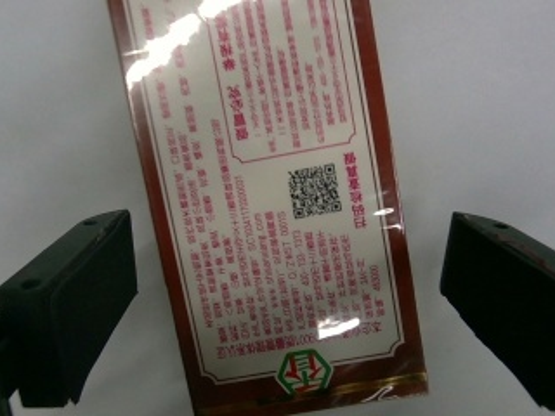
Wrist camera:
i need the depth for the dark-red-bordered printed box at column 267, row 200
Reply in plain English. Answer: The dark-red-bordered printed box at column 267, row 200 lies at roughly 3.5 in from the camera.
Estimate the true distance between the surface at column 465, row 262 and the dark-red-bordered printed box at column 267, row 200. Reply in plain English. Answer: The distance from the surface at column 465, row 262 to the dark-red-bordered printed box at column 267, row 200 is 1.8 in.
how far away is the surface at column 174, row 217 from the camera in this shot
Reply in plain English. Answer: The depth of the surface at column 174, row 217 is 3.4 in.
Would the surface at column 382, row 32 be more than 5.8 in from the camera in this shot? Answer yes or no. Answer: no
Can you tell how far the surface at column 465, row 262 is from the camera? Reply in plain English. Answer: The surface at column 465, row 262 lies at roughly 3.4 in from the camera.
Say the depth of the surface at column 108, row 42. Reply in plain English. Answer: The image puts the surface at column 108, row 42 at a depth of 4.3 in.
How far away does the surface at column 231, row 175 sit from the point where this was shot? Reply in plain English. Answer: In camera coordinates, the surface at column 231, row 175 has a depth of 3.4 in.
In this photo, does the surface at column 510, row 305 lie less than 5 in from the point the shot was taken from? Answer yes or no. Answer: yes
